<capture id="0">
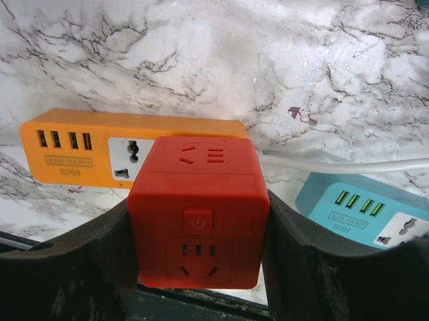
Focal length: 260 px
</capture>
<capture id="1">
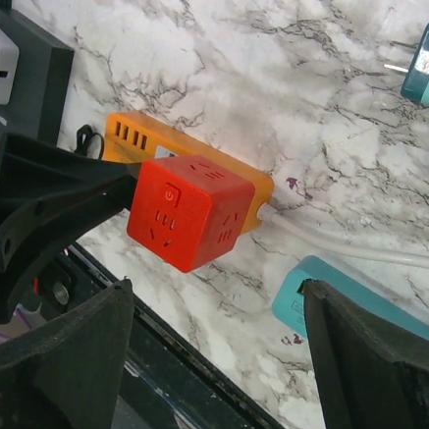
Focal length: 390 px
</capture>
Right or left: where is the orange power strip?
Left
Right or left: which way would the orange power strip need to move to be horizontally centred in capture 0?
Right
